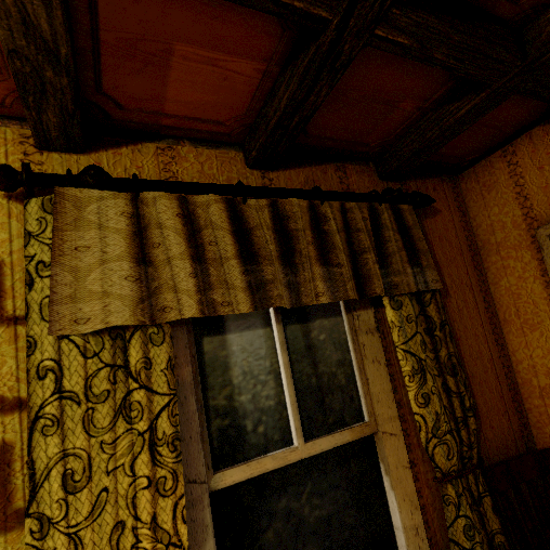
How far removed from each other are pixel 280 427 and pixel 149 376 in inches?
26.1

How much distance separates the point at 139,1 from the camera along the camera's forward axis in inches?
41.9

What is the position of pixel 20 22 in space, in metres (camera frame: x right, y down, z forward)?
(-0.63, -0.63, 0.95)

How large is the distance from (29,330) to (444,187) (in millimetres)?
2430

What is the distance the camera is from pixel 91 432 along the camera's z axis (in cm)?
107

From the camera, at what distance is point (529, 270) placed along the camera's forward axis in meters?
2.04

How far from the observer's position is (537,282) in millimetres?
2000

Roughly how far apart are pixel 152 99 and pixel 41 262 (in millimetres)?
742

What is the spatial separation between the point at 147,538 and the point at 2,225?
115 centimetres

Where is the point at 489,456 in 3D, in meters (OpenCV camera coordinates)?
(1.24, 1.04, 1.86)

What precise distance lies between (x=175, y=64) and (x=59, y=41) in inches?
14.8

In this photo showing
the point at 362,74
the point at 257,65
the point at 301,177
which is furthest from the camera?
the point at 301,177

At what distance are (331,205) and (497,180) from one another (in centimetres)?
134

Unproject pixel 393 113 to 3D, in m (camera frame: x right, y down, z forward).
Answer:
(0.59, -0.79, 1.73)

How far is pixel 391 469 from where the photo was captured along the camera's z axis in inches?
62.6

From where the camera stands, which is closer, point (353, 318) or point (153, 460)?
point (153, 460)

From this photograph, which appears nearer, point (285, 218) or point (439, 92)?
point (285, 218)

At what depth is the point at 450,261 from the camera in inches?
86.0

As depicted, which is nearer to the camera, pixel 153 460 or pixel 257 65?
pixel 153 460

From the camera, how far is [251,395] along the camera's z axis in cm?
150

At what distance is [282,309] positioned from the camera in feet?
5.52

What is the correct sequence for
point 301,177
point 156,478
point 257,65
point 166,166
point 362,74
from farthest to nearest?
1. point 301,177
2. point 166,166
3. point 362,74
4. point 257,65
5. point 156,478

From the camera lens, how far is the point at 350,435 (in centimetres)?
159
